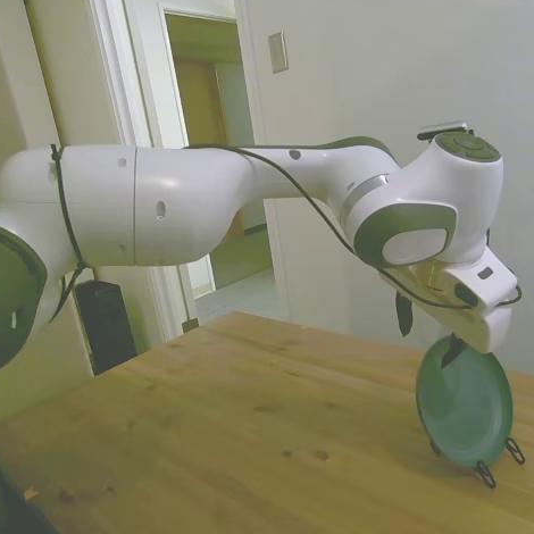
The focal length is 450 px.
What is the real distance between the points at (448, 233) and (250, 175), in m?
0.215
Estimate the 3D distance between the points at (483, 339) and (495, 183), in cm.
19.9
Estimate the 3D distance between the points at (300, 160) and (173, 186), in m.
0.186
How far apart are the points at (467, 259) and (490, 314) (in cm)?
6.9
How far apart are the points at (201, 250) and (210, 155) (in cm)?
9.1
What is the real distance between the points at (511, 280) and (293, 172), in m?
0.284
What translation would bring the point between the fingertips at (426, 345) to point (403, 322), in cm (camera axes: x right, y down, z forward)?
-3.5, -3.7, 0.1
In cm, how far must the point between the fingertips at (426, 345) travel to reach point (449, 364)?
5.4
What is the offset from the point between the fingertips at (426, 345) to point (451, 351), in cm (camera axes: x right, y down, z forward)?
1.6, -0.4, -6.5
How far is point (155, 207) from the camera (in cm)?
36.3
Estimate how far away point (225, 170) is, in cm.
41.2
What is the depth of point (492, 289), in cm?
51.4
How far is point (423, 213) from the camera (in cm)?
44.8
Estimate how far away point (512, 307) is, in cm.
54.0
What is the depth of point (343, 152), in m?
0.526
